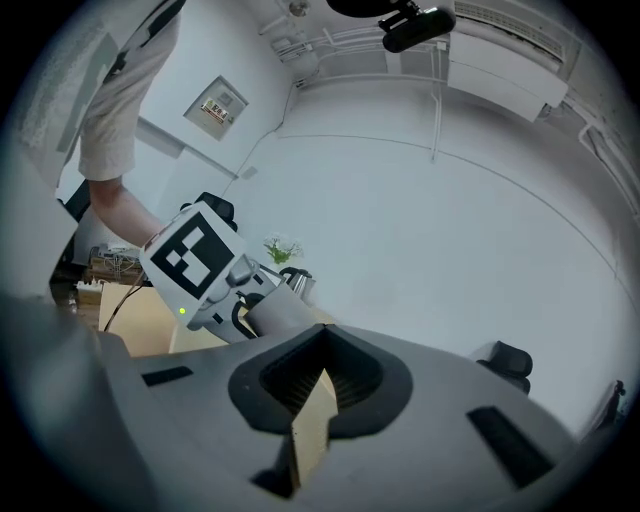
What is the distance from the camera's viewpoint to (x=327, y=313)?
972mm

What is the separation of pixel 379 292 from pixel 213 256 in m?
0.91

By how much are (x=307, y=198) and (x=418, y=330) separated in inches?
48.23

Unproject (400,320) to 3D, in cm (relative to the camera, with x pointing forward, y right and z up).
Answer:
(78.9, 46.4, -39.7)

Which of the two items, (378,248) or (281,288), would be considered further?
(378,248)

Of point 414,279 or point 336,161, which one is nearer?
point 414,279

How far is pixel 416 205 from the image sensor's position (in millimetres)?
856

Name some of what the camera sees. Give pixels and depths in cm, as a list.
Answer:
- grey cup (284,316): 18.5 cm

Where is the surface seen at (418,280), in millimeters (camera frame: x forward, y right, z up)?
(788, 565, -159)

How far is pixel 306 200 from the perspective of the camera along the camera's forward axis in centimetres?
120.2

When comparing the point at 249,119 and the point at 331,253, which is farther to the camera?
the point at 249,119

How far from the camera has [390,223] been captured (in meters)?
0.91

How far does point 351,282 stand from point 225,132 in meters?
1.94

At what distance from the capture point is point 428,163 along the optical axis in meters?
0.85

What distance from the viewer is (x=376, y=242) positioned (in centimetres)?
92.5

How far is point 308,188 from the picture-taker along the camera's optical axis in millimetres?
1217

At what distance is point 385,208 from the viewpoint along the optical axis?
93.6 cm

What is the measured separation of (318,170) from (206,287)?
1337mm
